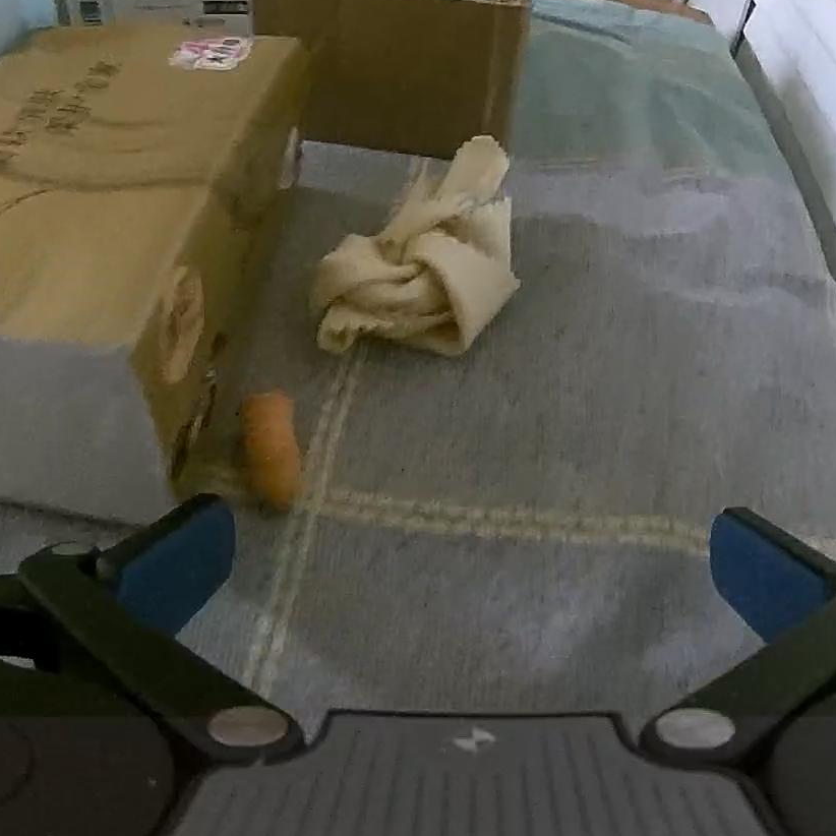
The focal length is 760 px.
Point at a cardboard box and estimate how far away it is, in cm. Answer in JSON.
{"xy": [16, 316], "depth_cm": 11.6}
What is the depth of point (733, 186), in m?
0.270
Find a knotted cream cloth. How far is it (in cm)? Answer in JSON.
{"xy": [423, 284], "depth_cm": 18.8}
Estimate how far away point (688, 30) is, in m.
0.398
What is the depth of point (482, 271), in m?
0.196
